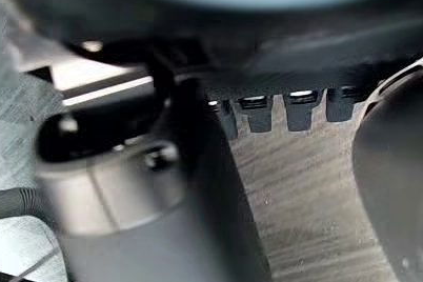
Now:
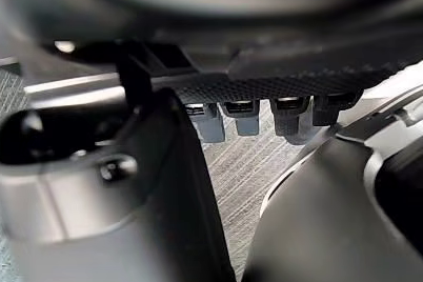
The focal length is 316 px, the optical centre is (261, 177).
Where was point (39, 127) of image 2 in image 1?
on the gripper
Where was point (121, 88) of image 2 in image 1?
moved
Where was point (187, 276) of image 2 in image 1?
on the gripper
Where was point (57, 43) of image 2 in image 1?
moved
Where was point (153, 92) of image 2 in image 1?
on the gripper
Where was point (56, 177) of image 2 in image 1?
moved
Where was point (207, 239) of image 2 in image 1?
on the gripper
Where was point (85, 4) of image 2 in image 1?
moved
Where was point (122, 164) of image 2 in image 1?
moved
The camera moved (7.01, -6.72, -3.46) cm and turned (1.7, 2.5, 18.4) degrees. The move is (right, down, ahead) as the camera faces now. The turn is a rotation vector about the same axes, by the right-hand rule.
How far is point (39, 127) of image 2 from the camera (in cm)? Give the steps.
Match in image 1: it moves with the camera, so can't triangulate
Estimated depth ~ 5.5 cm
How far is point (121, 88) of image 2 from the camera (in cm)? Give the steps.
Match in image 1: it moved, so can't triangulate
Estimated depth ~ 5.4 cm
